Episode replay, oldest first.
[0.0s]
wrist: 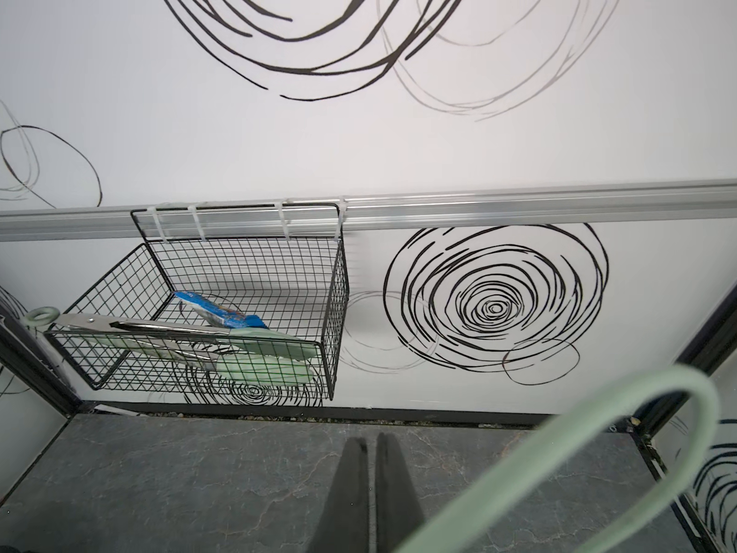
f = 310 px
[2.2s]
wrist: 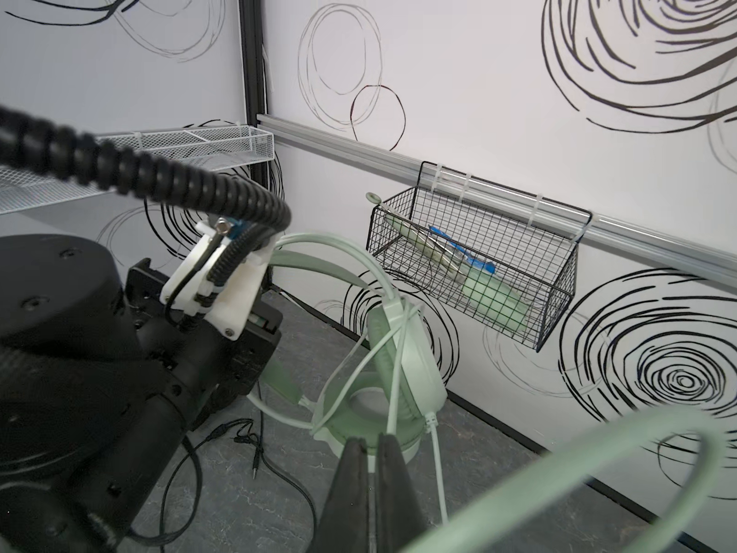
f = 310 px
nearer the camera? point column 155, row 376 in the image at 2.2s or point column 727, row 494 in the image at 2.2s Point column 155, row 376 in the image at 2.2s.
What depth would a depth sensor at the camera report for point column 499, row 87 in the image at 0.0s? 12.0 inches.
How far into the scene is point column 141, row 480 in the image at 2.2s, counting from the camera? 5.7 inches.
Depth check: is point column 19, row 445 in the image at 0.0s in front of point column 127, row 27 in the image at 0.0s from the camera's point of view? Nope.
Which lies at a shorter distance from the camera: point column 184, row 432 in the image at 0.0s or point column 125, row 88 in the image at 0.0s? Point column 125, row 88 in the image at 0.0s.
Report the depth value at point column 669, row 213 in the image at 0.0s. 13.7 inches.
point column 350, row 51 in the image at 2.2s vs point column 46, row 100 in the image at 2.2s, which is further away Point column 350, row 51 in the image at 2.2s.
